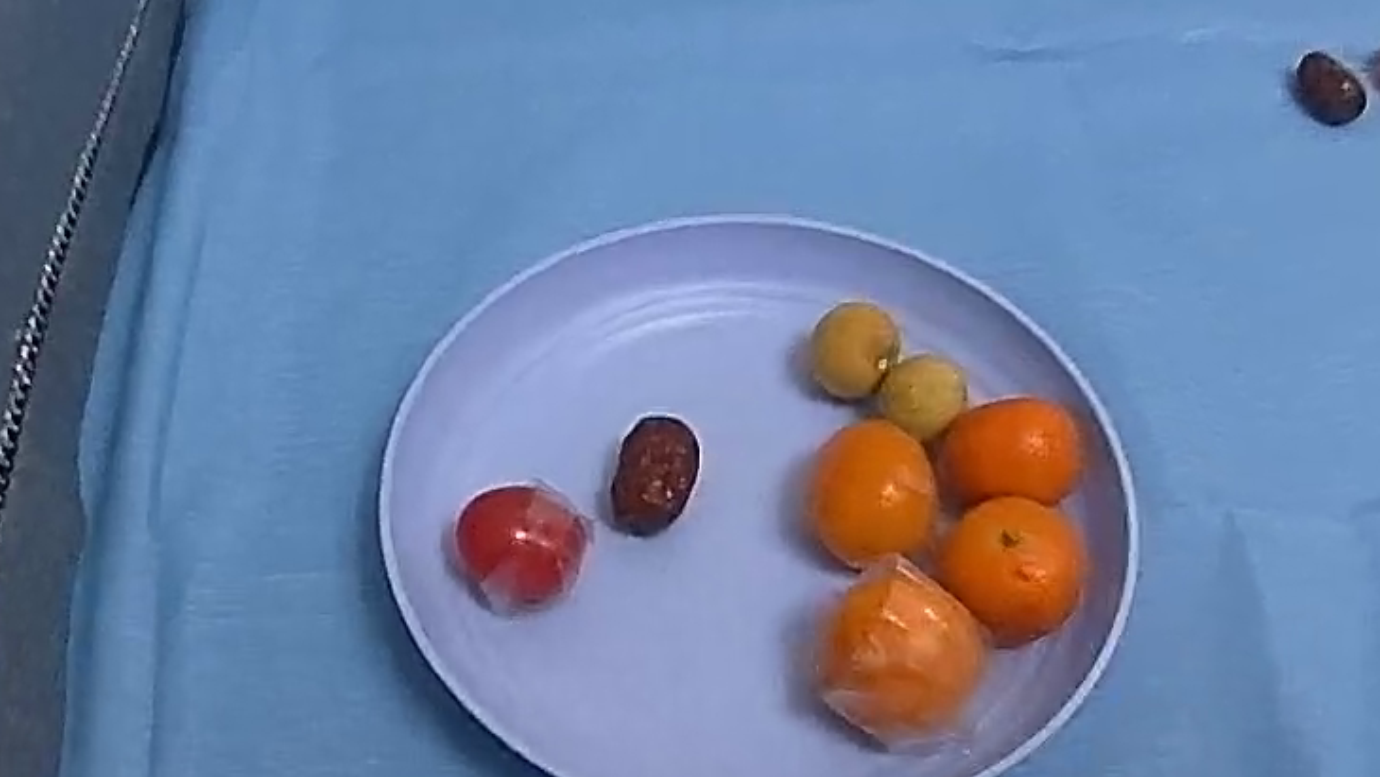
### If a robot asked for the item further right, in the camera's view, chose wrongly, which did it take, the orange @ <1014, 560> or the red fruit @ <520, 543>?
a) the orange b) the red fruit
b

### To avoid crossing, the arm entering from the image's left edge should take which object, the yellow round fruit @ <855, 339> or the red fruit @ <520, 543>?
a) the red fruit b) the yellow round fruit
a

### If someone accidentally deleted half the image and the orange @ <1014, 560> survived, which half went, left or right?
a) right b) left
b

### Sorting by position in the frame with the highest in the image listed first, which of the orange @ <1014, 560> or the yellow round fruit @ <855, 339> comes first?
a) the orange b) the yellow round fruit
b

